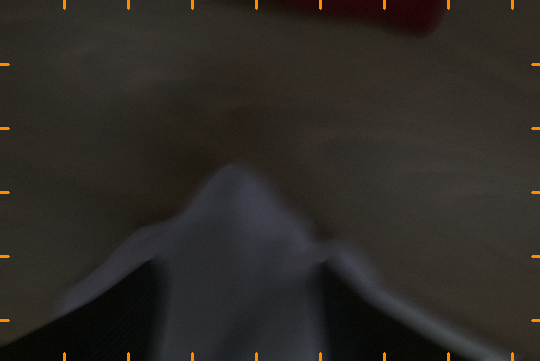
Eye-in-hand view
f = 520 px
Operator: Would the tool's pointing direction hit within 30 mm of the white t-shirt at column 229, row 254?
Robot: Yes.
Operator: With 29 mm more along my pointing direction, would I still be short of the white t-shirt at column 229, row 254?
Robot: No.
